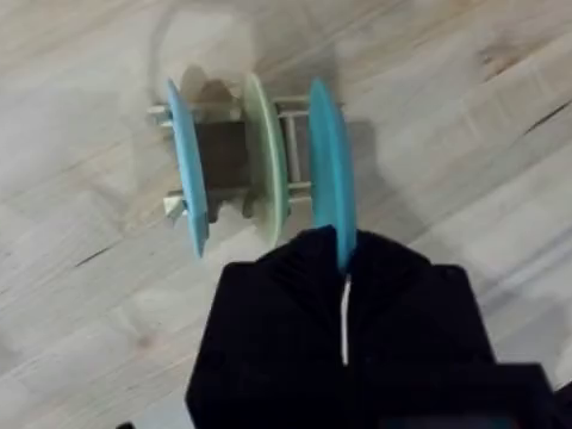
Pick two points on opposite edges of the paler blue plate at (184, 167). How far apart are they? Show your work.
Actual size ≈ 9.5 cm
Edges: (178, 92), (203, 251)
Size in pixels = √((203 - 178)² + (251 - 92)²) = 161 px
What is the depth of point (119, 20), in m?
0.31
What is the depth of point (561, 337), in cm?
45.8
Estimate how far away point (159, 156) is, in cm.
33.8
